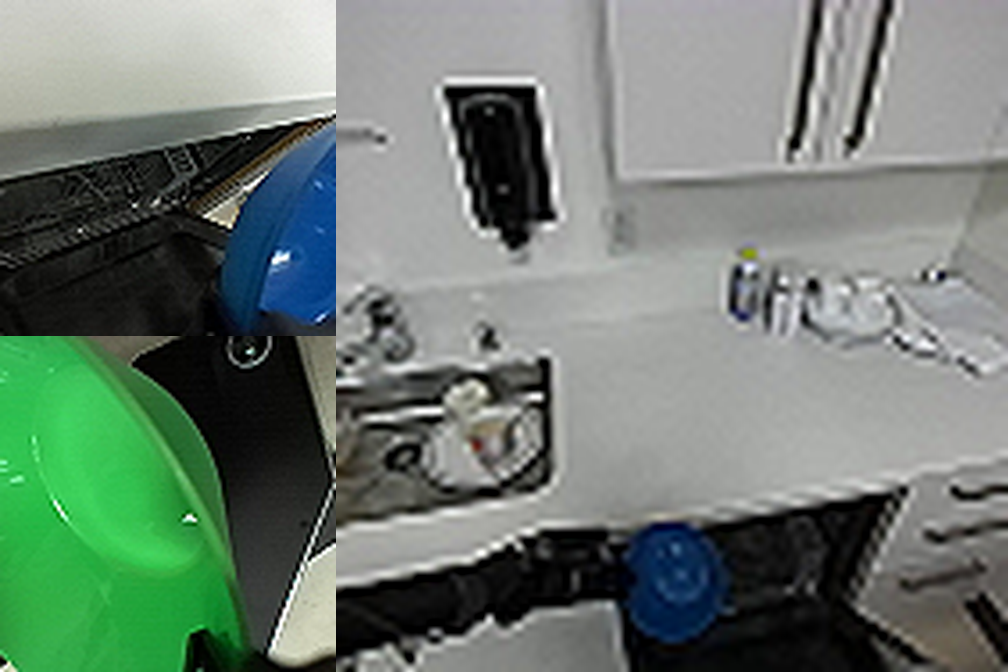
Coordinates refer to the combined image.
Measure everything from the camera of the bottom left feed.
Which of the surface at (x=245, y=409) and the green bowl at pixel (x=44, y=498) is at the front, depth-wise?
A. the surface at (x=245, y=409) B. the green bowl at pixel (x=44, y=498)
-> B
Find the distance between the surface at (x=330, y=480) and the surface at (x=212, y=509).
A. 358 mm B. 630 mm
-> A
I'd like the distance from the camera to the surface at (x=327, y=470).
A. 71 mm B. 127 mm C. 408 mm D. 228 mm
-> C
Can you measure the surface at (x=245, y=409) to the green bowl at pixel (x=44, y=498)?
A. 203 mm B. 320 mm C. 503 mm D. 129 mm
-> B
